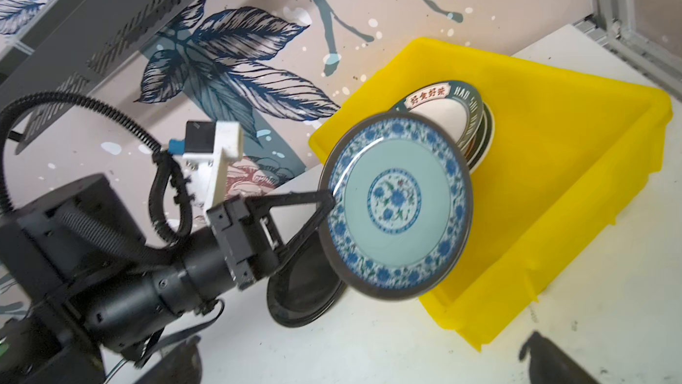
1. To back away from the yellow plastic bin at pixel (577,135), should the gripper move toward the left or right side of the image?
left
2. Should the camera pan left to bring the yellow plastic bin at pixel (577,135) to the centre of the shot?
no
